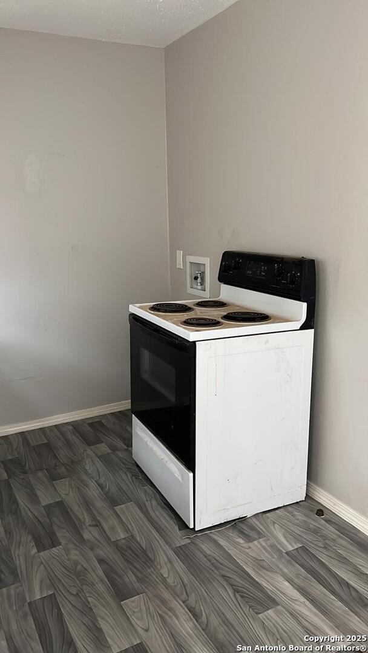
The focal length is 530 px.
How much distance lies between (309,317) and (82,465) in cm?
143

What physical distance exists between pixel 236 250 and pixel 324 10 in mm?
1142

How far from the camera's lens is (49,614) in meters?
1.77

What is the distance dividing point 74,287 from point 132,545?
168 cm

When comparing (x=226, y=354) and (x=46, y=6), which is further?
(x=46, y=6)

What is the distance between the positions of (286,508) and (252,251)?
123cm

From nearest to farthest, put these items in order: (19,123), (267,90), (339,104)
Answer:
(339,104)
(267,90)
(19,123)

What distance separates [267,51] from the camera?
241 cm

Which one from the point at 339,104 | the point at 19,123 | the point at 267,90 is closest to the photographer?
the point at 339,104

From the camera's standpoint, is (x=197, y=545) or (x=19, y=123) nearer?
(x=197, y=545)

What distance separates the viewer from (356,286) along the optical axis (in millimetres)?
2086

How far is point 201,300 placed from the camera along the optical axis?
280 centimetres

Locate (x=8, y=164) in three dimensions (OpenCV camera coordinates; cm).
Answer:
(-99, -91, 300)

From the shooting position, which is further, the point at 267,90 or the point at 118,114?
the point at 118,114

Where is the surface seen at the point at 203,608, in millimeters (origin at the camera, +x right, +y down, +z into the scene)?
(66, 947, 1785)

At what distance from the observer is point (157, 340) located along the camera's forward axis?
2330mm

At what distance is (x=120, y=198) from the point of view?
333 centimetres

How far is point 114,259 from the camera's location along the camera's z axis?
11.1 ft

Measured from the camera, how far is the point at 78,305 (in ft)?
10.9

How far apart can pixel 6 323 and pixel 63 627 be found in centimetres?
186

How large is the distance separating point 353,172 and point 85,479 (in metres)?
1.88

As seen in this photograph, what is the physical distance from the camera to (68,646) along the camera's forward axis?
1644mm

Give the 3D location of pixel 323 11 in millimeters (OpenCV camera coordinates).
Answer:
(544, -1228, 2074)
